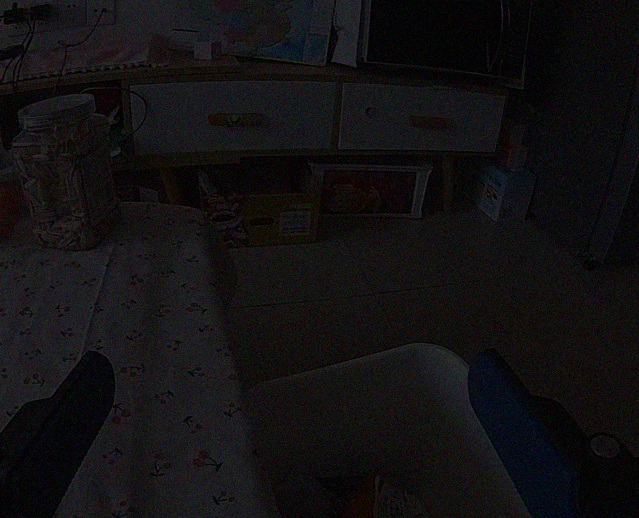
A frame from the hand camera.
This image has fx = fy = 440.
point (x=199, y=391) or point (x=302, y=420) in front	Point (x=199, y=391)
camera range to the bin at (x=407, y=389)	417 millimeters
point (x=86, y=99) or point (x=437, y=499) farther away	Point (x=437, y=499)
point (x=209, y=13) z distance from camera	962 millimeters
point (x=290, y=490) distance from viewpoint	376 millimeters
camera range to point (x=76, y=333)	305 millimeters
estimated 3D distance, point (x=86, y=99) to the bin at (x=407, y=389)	433 millimeters
